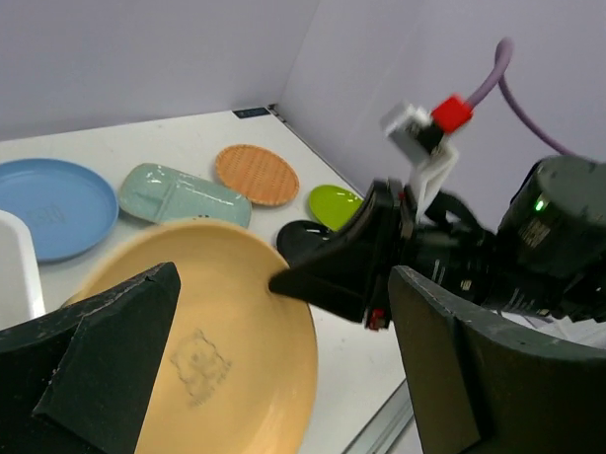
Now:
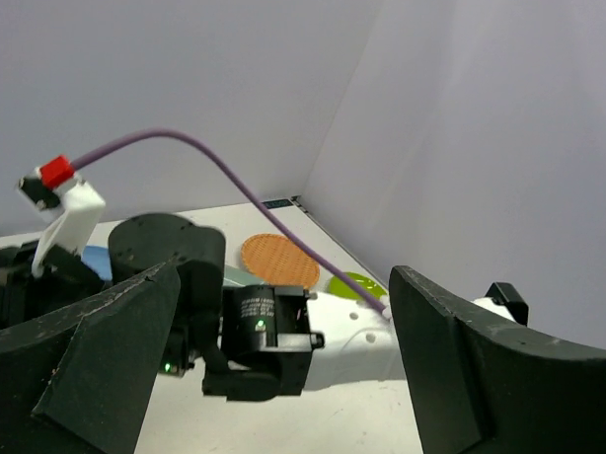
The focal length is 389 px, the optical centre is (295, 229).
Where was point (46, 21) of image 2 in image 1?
out of view
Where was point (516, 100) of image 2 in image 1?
out of view
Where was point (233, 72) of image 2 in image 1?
out of view
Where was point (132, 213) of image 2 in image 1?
[92, 122]
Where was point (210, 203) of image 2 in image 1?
[179, 112]
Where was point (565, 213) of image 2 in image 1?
[555, 122]
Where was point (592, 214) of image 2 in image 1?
[584, 123]
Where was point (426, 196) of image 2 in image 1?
[412, 104]
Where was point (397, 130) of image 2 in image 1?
[384, 28]
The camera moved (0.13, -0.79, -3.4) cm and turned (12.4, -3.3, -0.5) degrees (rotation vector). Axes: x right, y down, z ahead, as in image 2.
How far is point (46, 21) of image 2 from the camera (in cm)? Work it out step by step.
Match in image 1: out of view, so can't triangulate
Estimated depth: about 51.1 cm
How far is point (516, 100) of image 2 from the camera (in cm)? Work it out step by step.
Match in image 1: out of view, so can't triangulate
Estimated depth: about 72.4 cm
